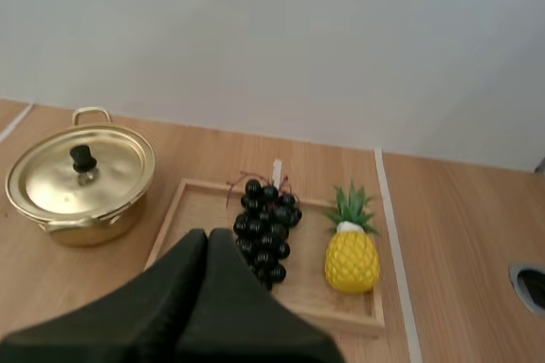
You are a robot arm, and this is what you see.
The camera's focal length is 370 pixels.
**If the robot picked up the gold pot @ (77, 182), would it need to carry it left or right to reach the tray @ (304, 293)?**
Right

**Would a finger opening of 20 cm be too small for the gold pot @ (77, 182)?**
No

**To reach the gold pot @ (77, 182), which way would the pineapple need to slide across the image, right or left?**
Left

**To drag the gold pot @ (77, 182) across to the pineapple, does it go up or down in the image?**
Down

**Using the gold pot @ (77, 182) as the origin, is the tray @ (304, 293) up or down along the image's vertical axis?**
Down

